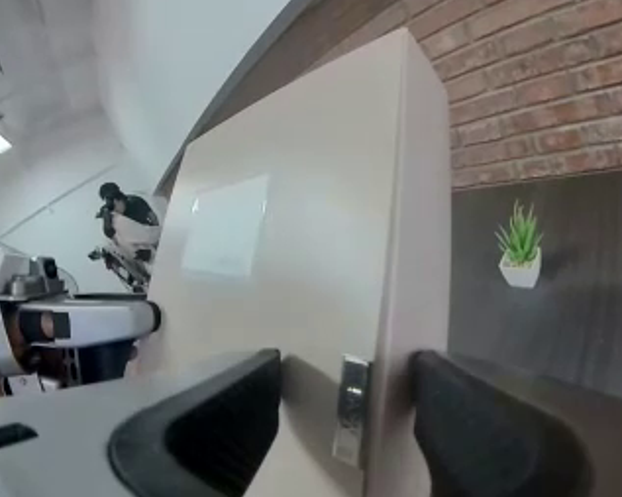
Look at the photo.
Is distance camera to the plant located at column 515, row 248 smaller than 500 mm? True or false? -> true
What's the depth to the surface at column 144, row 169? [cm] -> 357.0
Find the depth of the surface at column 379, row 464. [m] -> 0.087
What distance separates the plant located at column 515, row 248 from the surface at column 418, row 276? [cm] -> 36.8
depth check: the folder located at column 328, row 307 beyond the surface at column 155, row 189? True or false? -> false
